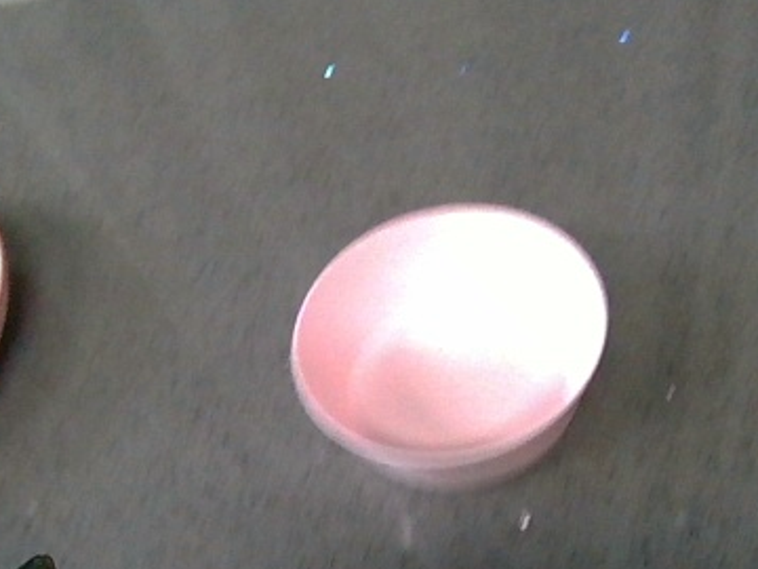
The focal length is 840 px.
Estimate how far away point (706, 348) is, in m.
0.34
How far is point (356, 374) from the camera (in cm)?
36.5
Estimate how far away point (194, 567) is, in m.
0.34
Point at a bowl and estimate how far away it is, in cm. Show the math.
Pixel: (449, 338)
Opposite edges: (381, 471), (512, 209)
Span in the image = sqrt((512 - 381)**2 + (471 - 209)**2) = 293 px
True span ~ 12.0 cm
Depth = focal length * true span / span in the image = 840 * 12.0 / 293 = 34.4 cm
